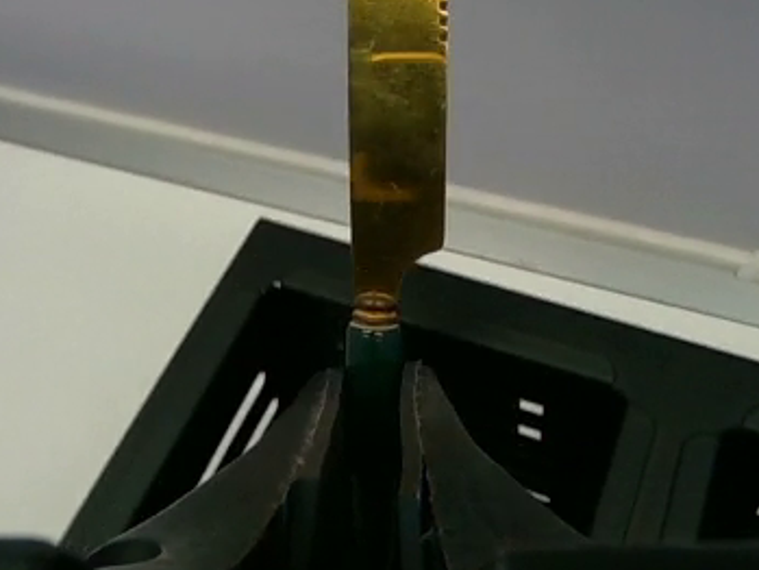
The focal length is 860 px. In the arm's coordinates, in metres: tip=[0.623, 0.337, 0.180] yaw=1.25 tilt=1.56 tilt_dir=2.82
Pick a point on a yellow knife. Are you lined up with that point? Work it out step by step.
Yellow knife: pixel (396, 11)
Spot straight below the gripper: (376, 389)
Gap right in the image ≈ 0.010 m
Gap up in the image ≈ 0.013 m
Image right, in the arm's axes = (cos(yaw), sin(yaw)) = (cos(1.25), sin(1.25)) = (0.315, 0.949)
Image up, in the arm's axes = (-sin(yaw), cos(yaw)) = (-0.949, 0.315)
Move = gap right × image right + gap up × image up = 0.010 × (0.315, 0.949) + 0.013 × (-0.949, 0.315) = (-0.009, 0.014) m
Goal = tip + move = (0.623, 0.337) + (-0.009, 0.014) = (0.614, 0.351) m
Distance to move = √((-0.009)² + 0.014²) = 0.017 m
Lined up (within 0.02 m)? 0.017 < 0.02, so yes
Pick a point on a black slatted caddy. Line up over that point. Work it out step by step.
Black slatted caddy: pixel (577, 381)
Spot straight below the gripper: (376, 389)
Gap right in the image ≈ 0.036 m
Gap up in the image ≈ 0.007 m
Image right, in the arm's axes = (cos(yaw), sin(yaw)) = (cos(1.25), sin(1.25)) = (0.315, 0.949)
Image up, in the arm's axes = (-sin(yaw), cos(yaw)) = (-0.949, 0.315)
Move = gap right × image right + gap up × image up = 0.036 × (0.315, 0.949) + 0.007 × (-0.949, 0.315) = (0.005, 0.036) m
Goal = tip + move = (0.623, 0.337) + (0.005, 0.036) = (0.628, 0.373) m
Distance to move = √(0.005² + 0.036²) = 0.036 m
Lined up before the move (within 0.02 m)? 0.036 ≥ 0.02, so no
